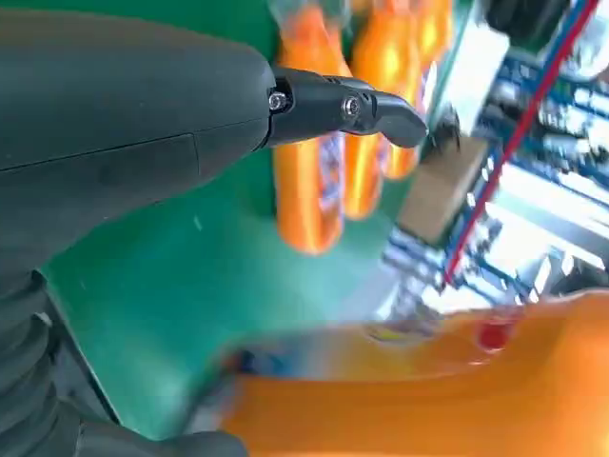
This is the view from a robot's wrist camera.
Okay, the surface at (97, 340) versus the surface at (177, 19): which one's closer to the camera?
surface at (177, 19)

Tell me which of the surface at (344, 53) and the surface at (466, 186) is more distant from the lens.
surface at (466, 186)

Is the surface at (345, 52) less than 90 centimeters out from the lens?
Yes.

